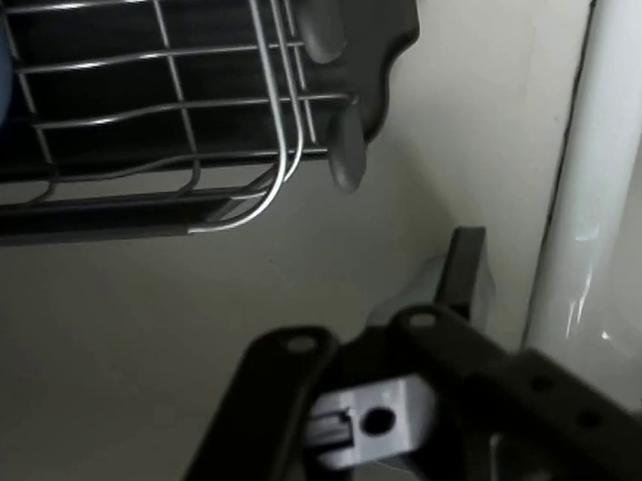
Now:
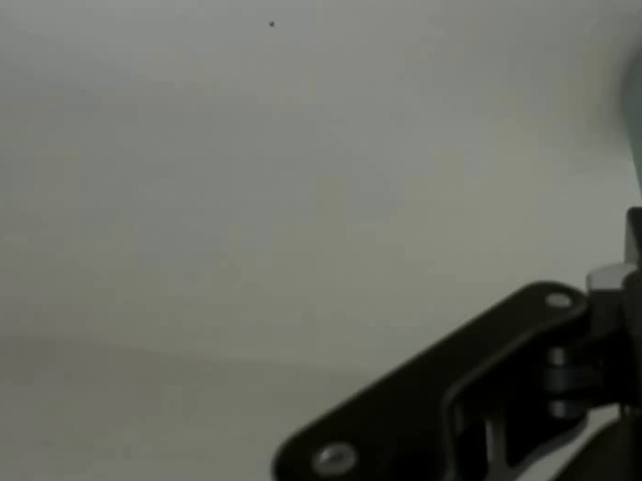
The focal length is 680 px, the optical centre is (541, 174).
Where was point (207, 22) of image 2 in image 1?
[240, 260]
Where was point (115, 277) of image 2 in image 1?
[196, 374]
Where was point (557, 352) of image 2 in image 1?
on the gripper
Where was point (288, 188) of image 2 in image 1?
hidden
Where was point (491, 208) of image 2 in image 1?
hidden
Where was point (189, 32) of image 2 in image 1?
[232, 264]
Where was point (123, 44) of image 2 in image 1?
[202, 268]
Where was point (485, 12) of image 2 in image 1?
[373, 257]
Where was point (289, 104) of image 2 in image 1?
[279, 297]
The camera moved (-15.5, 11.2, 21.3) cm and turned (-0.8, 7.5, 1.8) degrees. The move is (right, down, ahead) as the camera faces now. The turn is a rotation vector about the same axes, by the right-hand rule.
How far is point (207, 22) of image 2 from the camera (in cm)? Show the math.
In image 1: (240, 260)
Lens distortion: small
Corrected for the turn = (240, 260) rotated by (0.8, -7.5, -1.8) degrees = (130, 268)
Disparity in y = 268 - 22 = 246 px
Pixels from centre = 268 - 174 = 94 px
Depth = (focal length * move down - pixels from centre * move ahead) / disparity = (680 * 11.2 - 94 * 21.3) / 246 = (7616 - 2002.2) / 246 = 5613.8 / 246 = 22.8 cm
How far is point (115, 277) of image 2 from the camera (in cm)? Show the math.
In image 1: (196, 374)
Lens distortion: small
Corrected for the turn = (196, 374) rotated by (0.8, -7.5, -1.8) degrees = (84, 392)
Disparity in y = 392 - 277 = 115 px
Pixels from centre = 392 - 174 = 218 px
Depth = (focal length * move down - pixels from centre * move ahead) / disparity = (680 * 11.2 - 218 * 21.3) / 115 = (7616 - 4643.4) / 115 = 2972.6 / 115 = 25.8 cm
